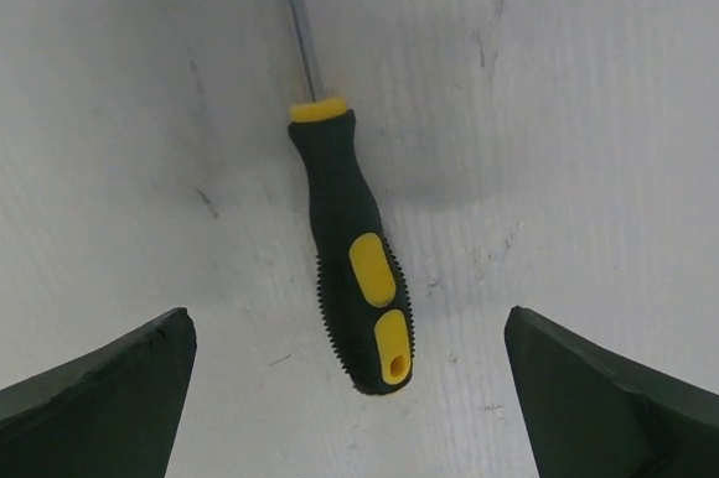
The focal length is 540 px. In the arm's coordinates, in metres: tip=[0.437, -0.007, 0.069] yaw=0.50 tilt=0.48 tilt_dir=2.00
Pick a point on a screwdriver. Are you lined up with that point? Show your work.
Screwdriver: pixel (365, 301)
Going straight down, the gripper lands at: (350, 282)
Offset right in the image: about 0.004 m
Offset up in the image: about -0.007 m
Image right, in the arm's axes = (cos(yaw), sin(yaw)) = (cos(0.50), sin(0.50)) = (0.878, 0.479)
Image up, in the arm's axes = (-sin(yaw), cos(yaw)) = (-0.479, 0.878)
Move = offset right * image right + offset up * image up = 0.004 * (0.878, 0.479) + (-0.007) * (-0.479, 0.878) = (0.007, -0.004) m
Target = tip + move = (0.437, -0.007) + (0.007, -0.004) = (0.444, -0.011) m
Distance to move = sqrt(0.007^2 + (-0.004)^2) = 0.008 m
Lined up (within 0.02 m)? 0.008 < 0.02, so yes
